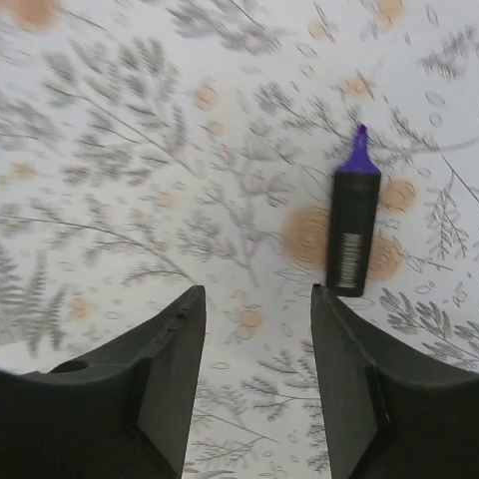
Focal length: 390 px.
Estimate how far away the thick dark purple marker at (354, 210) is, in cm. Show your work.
Real size ≈ 2.5 cm
Edge pixels: (331, 208), (376, 213)
Size in the image = √((376 - 331)² + (213 - 208)²) = 45 px
Depth = focal length × real size / size in the image = 390 × 2.5 / 45 = 21.7 cm
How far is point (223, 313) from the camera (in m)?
0.254
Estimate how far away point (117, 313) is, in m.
0.262
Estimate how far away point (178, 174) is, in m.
0.244
